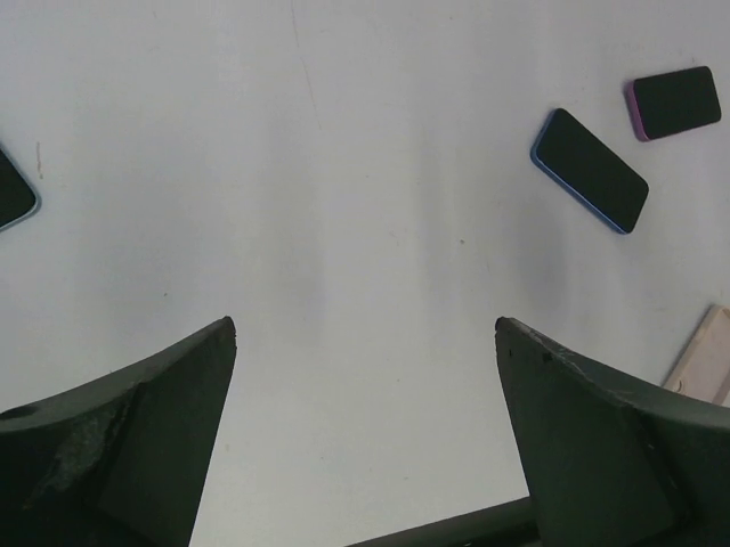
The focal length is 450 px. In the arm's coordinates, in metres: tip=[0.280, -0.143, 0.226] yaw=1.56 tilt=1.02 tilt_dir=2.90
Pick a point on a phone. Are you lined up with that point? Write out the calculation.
Phone: at (568, 153)
Spot straight below the gripper: (274, 320)
Error right in the image ≈ 0.294 m
Error up in the image ≈ 0.166 m
Image right, in the arm's axes = (cos(yaw), sin(yaw)) = (cos(1.56), sin(1.56)) = (0.011, 1.000)
Image up, in the arm's axes = (-sin(yaw), cos(yaw)) = (-1.000, 0.011)
Move = error right × image right + error up × image up = 0.294 × (0.011, 1.000) + 0.166 × (-1.000, 0.011) = (-0.163, 0.296) m
Goal = tip + move = (0.280, -0.143) + (-0.163, 0.296) = (0.117, 0.153) m
Length of the move = √((-0.163)² + 0.296²) = 0.338 m
Lined up (within 0.02 m)? 0.338 ≥ 0.02, so no
